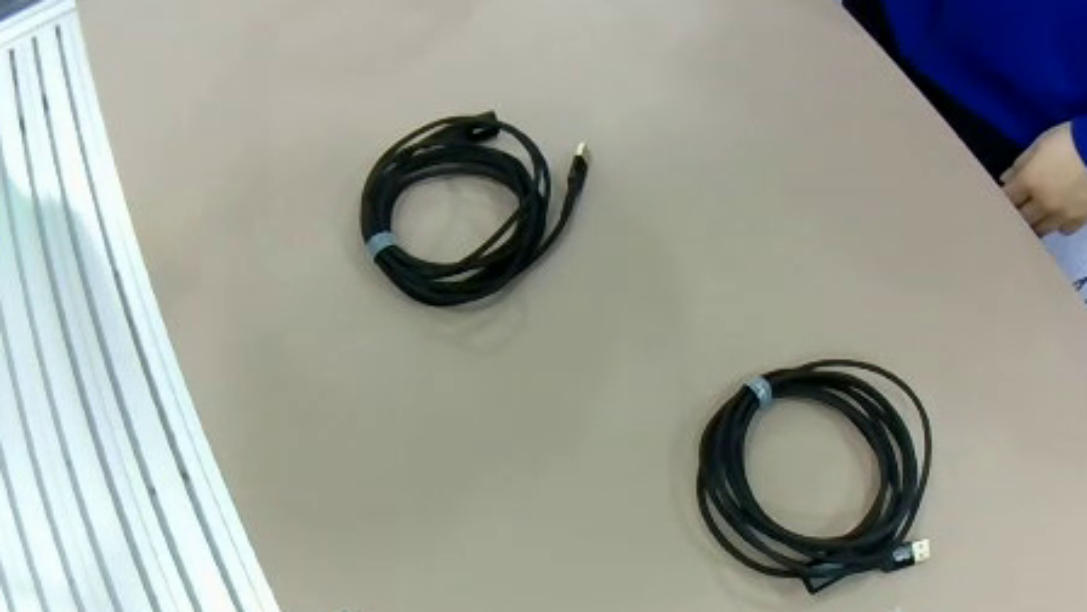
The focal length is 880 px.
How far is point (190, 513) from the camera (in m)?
0.617
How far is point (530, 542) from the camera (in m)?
0.490
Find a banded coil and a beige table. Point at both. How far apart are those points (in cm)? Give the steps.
Banded coil: pixel (520, 193), depth ≈ 56.2 cm
Beige table: pixel (302, 25), depth ≈ 61.4 cm
Gap across the image ≈ 24.3 cm
Depth gap = 61.4 - 56.2 = 5.2 cm
Straight-line distance = √(gap across the image² + depth gap²) = √(24.3² + 5.2²) = 24.9 cm
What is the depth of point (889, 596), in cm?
50.2
